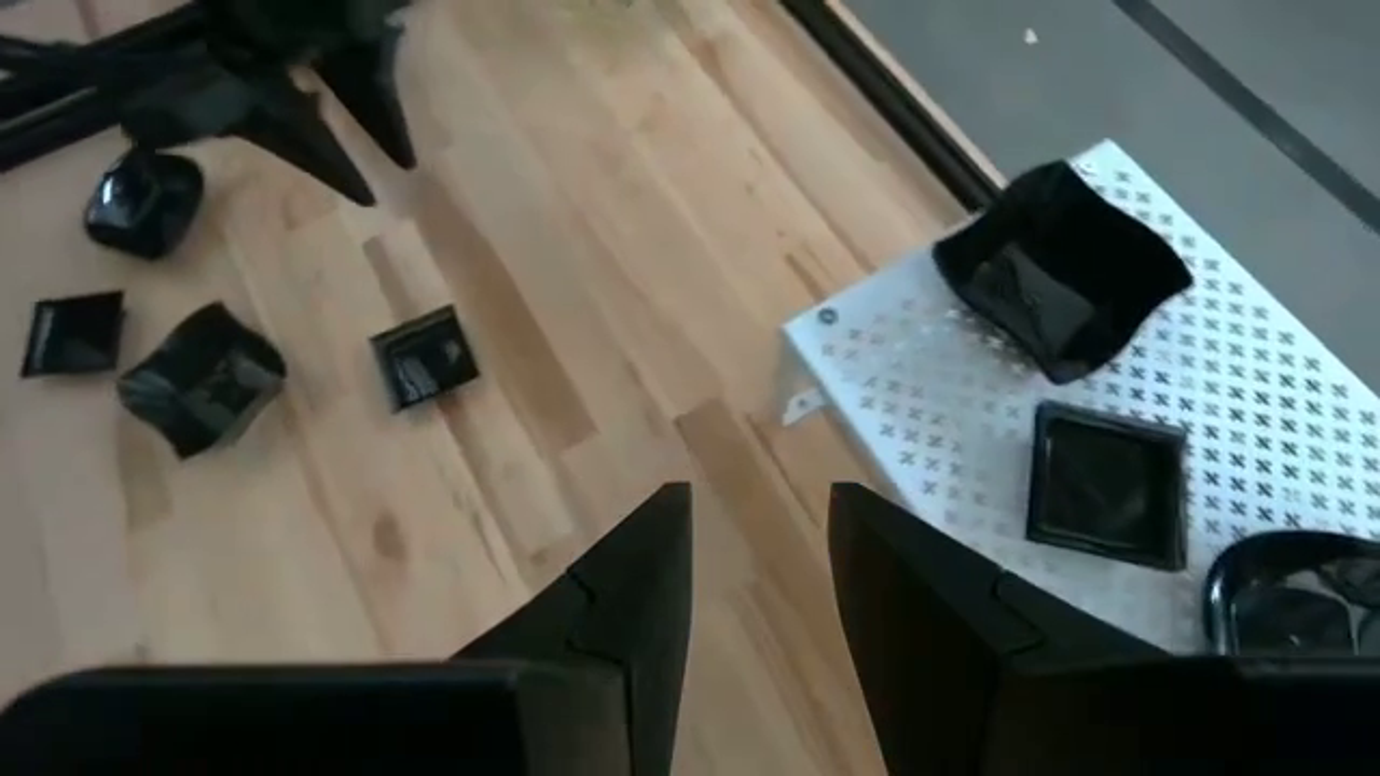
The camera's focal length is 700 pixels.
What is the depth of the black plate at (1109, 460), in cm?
29.2
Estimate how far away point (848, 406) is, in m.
0.34
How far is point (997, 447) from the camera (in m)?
0.33
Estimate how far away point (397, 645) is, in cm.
43.2
